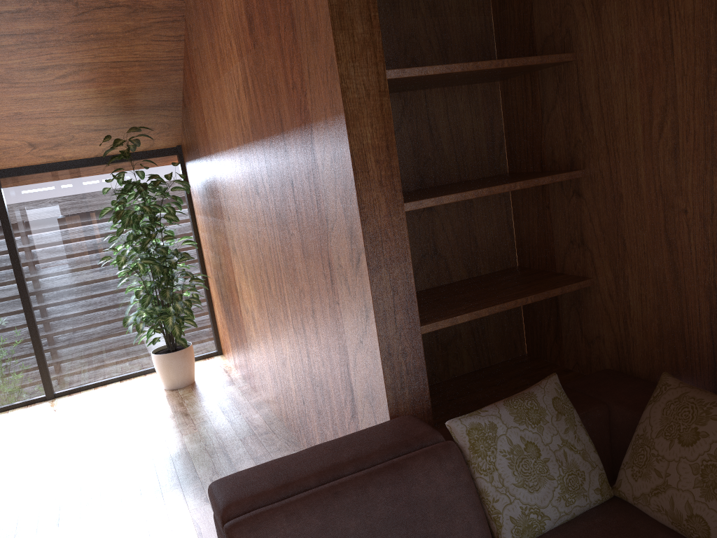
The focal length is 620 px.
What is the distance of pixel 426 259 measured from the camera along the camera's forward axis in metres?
2.35

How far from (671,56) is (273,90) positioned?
129cm

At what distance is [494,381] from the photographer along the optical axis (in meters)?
2.37

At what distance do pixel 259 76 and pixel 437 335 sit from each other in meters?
1.20

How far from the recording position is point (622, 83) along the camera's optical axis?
1.88 meters

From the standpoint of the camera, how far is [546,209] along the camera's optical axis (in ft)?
7.56

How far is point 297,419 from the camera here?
2.95 metres

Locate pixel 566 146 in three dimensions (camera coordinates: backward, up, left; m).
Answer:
(-2.15, 0.44, -0.68)

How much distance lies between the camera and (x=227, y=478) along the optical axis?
62.8 inches

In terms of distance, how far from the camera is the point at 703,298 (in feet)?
5.84

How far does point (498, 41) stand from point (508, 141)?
0.38 meters

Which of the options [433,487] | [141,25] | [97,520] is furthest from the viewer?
[141,25]

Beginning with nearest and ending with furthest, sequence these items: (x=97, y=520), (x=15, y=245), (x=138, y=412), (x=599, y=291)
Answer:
1. (x=599, y=291)
2. (x=97, y=520)
3. (x=138, y=412)
4. (x=15, y=245)

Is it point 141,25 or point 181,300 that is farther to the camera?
point 181,300

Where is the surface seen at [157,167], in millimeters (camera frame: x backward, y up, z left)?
(-4367, 737, 1488)

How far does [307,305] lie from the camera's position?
2.41 m

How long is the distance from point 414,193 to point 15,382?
3.38m

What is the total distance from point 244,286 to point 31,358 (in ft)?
5.92

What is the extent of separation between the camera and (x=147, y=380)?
4336 millimetres

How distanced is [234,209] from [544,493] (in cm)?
220

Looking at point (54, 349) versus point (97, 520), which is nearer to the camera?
point (97, 520)

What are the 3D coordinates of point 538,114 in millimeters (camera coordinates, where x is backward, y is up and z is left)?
(-2238, 569, -613)

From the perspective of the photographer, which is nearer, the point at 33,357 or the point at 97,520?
the point at 97,520
